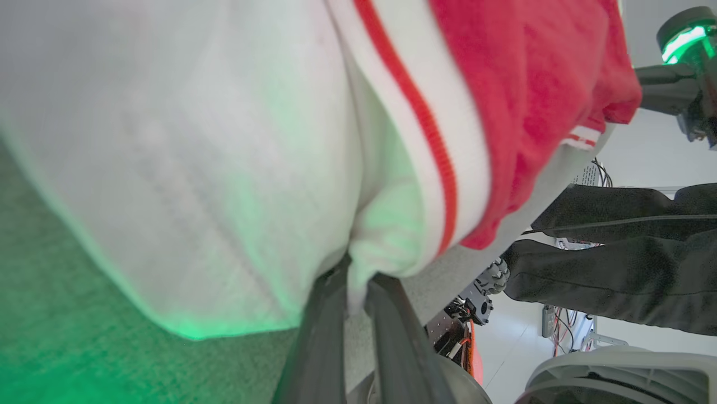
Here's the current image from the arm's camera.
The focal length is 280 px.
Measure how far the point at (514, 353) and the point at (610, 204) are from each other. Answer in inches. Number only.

22.4

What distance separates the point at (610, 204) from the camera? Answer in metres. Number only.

0.787

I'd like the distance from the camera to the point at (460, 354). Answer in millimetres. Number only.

436

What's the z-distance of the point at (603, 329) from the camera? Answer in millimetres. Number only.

1385

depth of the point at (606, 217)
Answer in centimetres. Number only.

78.2

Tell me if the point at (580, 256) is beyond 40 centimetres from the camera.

Yes.

